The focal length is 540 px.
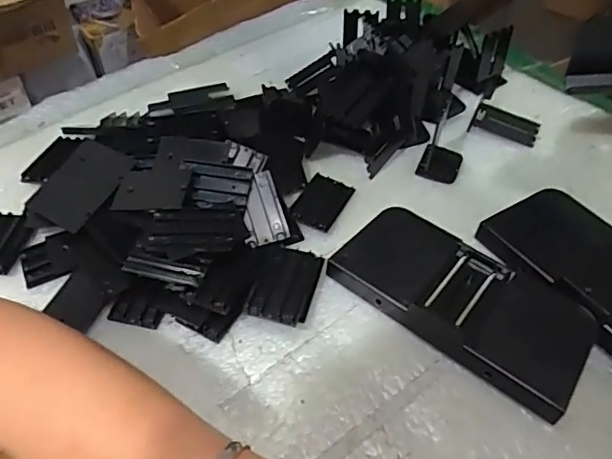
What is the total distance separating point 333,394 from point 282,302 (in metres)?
0.067

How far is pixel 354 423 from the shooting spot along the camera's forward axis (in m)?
0.319

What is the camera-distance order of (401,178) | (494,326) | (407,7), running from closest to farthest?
(494,326)
(401,178)
(407,7)

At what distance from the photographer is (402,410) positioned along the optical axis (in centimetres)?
32.3

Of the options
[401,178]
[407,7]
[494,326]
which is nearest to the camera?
[494,326]

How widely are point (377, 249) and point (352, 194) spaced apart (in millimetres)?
72

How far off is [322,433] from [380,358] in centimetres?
6.0

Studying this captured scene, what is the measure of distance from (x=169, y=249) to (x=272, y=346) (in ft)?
0.301

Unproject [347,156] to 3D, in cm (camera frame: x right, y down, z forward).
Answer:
(3.4, -6.1, 45.3)

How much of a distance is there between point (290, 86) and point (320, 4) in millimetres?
150

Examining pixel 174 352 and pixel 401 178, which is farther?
pixel 401 178

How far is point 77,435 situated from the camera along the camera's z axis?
8.99 inches

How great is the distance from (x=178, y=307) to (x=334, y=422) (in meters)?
0.125

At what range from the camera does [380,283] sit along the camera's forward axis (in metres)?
0.355

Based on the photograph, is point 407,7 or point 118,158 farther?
point 407,7

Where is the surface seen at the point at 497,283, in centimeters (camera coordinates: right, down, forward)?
(12.3, 3.4, 34.9)

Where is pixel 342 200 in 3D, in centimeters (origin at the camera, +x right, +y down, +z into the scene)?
(2.9, -2.3, 43.3)

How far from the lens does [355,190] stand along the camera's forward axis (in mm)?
433

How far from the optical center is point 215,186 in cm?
39.8

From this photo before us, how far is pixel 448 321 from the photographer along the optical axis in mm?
335

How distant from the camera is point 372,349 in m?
0.350

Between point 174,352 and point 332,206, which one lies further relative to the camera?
point 332,206

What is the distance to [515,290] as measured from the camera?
0.348 m
